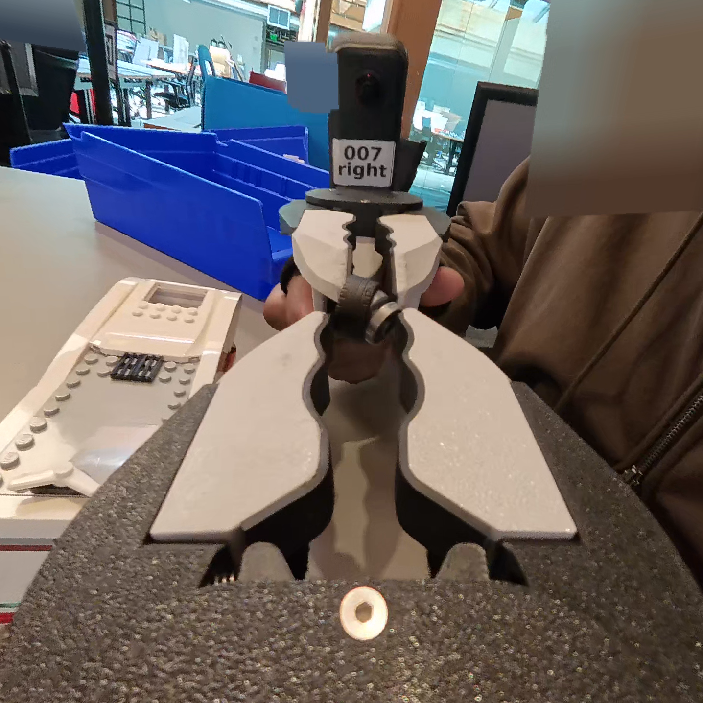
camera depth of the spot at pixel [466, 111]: 447 cm
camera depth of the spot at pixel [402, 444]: 8 cm
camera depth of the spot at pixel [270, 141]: 84 cm
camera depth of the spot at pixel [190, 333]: 20 cm
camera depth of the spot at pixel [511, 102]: 70 cm
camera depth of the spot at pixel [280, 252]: 38 cm
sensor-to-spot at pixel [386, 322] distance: 14 cm
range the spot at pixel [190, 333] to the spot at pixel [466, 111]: 528 cm
